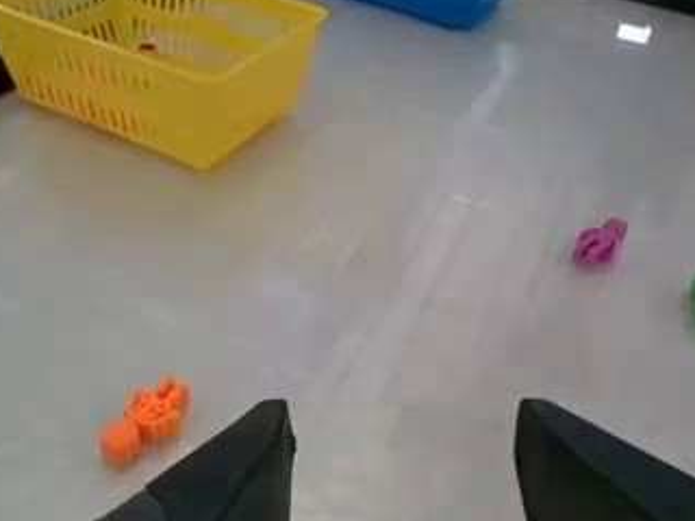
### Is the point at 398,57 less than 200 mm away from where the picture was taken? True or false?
false

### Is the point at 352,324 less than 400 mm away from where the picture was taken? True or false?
true

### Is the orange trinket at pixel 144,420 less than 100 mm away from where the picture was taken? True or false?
false

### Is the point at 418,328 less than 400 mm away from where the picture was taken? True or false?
true

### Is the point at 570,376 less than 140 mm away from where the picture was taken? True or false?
false

